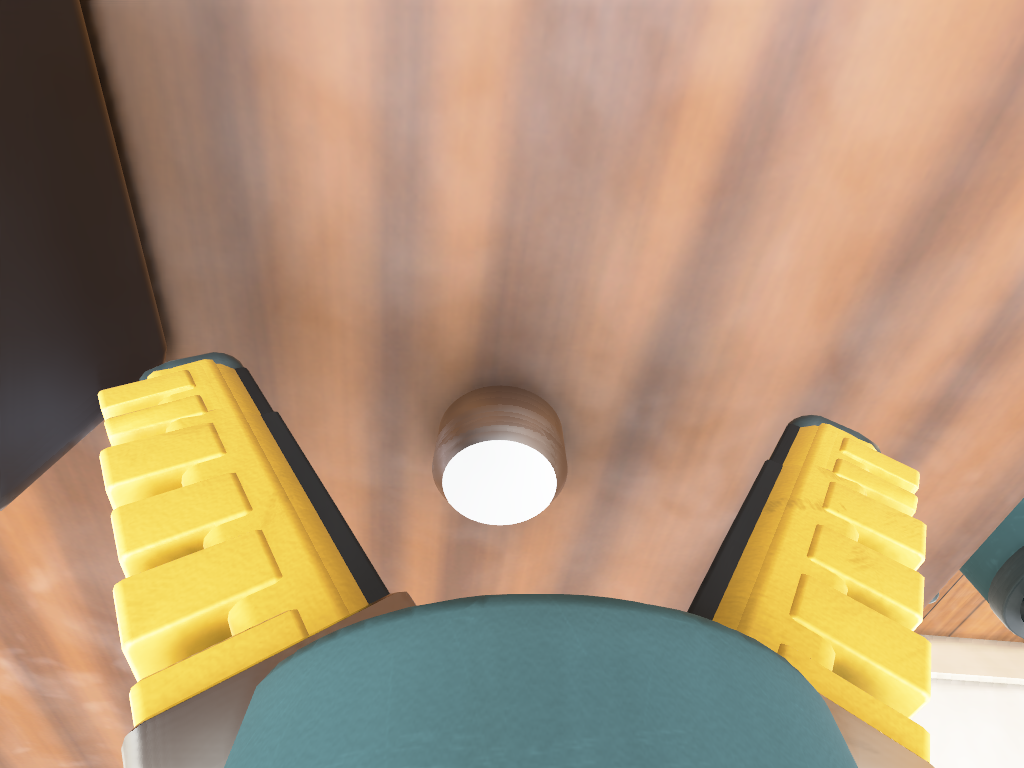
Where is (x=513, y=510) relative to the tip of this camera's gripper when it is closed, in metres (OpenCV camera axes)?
(-0.001, 0.028, 0.052)

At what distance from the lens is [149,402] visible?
88 mm

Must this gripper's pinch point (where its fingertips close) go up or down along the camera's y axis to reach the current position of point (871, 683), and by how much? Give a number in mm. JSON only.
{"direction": "down", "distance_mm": 24}

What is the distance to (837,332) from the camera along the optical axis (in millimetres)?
162

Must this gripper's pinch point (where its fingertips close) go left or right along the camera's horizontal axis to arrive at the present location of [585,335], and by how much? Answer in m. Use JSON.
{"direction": "right", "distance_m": 0.021}

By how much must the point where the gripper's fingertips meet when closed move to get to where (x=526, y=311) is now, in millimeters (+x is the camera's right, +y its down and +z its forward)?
(3, -35, 40)

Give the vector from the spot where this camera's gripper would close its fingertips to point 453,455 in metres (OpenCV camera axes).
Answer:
(-0.019, 0.009, 0.040)

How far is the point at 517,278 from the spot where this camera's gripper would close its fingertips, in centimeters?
5.6

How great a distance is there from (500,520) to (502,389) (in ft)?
0.14

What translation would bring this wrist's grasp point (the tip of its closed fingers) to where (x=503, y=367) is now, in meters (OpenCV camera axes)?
(-0.004, -0.018, 0.051)

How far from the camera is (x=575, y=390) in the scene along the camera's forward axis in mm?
173

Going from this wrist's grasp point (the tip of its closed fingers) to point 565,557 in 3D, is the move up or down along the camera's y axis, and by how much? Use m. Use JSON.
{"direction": "down", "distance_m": 0.060}

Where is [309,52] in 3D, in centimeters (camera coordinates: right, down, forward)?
(-4.8, -7.8, 12.2)

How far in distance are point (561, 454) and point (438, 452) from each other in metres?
0.04

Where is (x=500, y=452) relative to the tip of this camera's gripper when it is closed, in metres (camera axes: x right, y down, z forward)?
(-0.005, 0.008, 0.039)

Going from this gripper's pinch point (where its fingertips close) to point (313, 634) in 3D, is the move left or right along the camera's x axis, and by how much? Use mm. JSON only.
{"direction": "left", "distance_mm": 23}

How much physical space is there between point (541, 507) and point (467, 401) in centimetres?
4.2

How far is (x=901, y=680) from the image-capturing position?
6.1 centimetres

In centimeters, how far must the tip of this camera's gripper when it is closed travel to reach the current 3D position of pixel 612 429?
7.2

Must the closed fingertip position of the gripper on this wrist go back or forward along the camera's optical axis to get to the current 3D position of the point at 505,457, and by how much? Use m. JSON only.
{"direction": "forward", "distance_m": 0.040}
